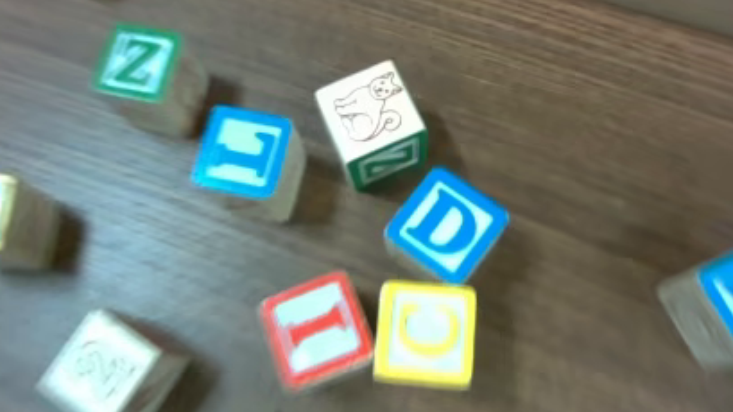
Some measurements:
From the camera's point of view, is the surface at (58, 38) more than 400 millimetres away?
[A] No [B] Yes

A

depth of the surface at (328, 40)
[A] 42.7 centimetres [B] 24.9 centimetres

B

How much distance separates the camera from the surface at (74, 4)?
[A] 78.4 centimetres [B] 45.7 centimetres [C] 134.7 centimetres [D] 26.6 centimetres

D

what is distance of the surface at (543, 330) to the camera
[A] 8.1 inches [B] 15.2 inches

A

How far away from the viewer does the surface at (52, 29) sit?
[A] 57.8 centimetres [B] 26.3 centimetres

B

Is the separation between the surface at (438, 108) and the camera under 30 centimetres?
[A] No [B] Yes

B

